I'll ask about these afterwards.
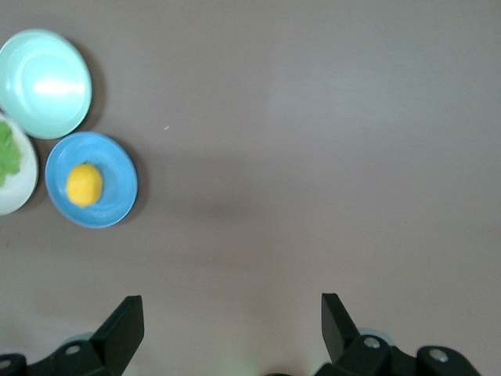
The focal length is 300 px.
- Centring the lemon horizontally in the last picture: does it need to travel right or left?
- right
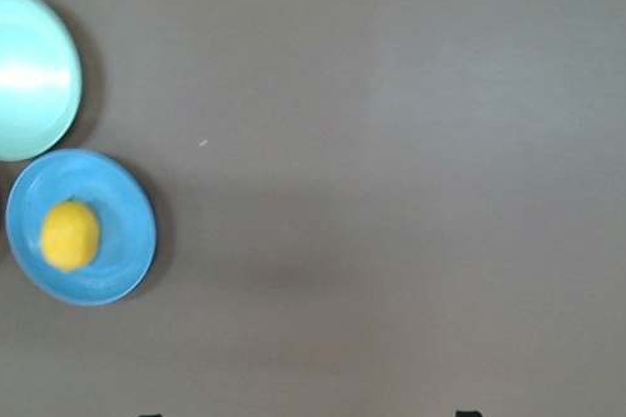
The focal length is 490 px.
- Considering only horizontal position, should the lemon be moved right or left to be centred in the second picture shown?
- right
